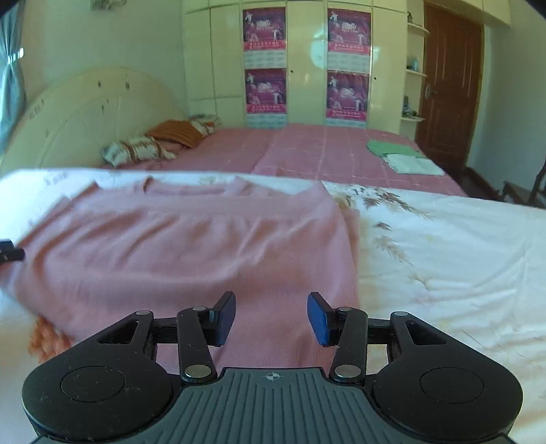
<question>The brown door near column 447, row 79 and the pink cover near column 307, row 150: distance? Roughly is fine.</question>
<answer>approximately 2.3 m</answer>
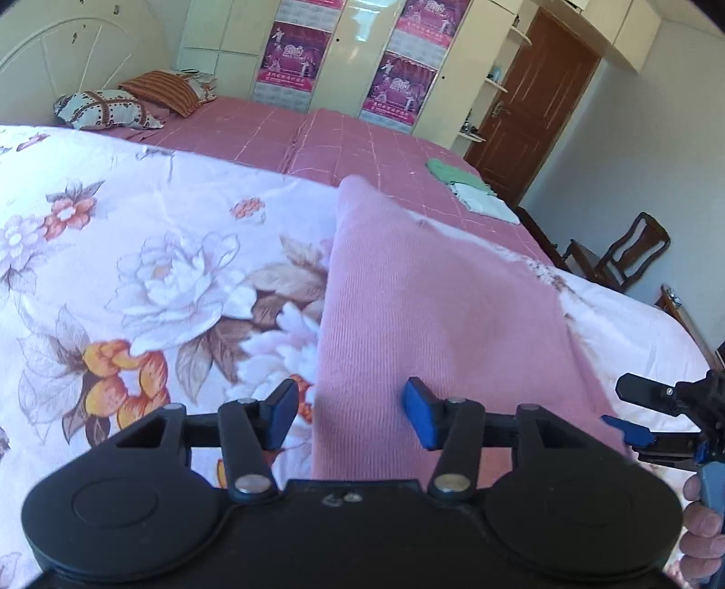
<question>The point at column 443, row 160 and the floral quilt near column 136, row 272: distance? Roughly is fine.</question>
<answer>approximately 1.6 m</answer>
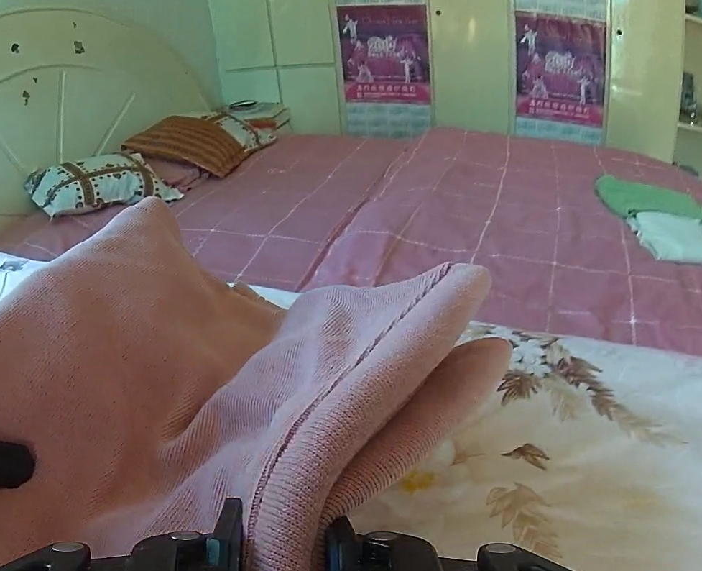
<question>The point at column 699, row 295 and the point at column 345, row 431: distance? Roughly is fine.</question>
<answer>approximately 1.0 m</answer>
